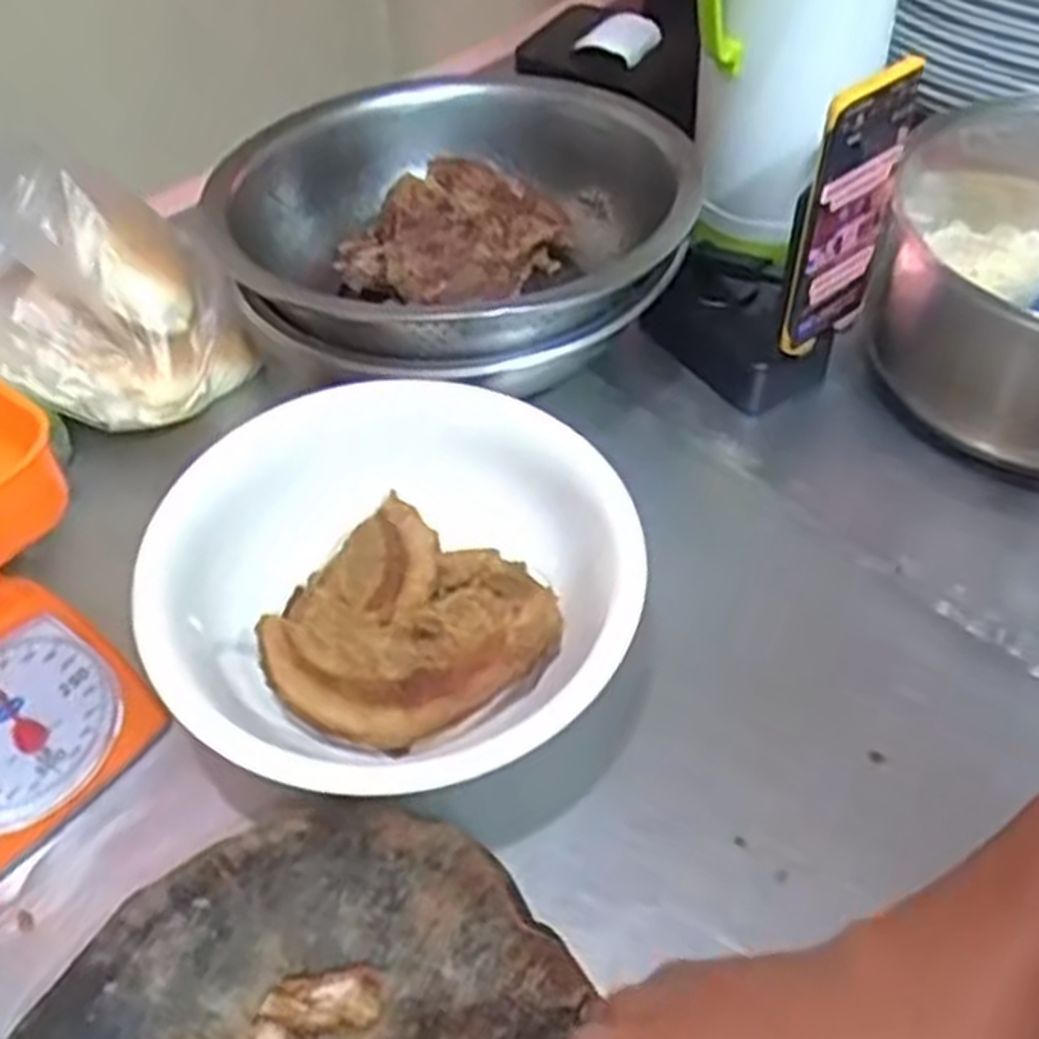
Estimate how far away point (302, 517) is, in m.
0.538
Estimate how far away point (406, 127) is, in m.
0.682
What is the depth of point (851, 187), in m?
0.619
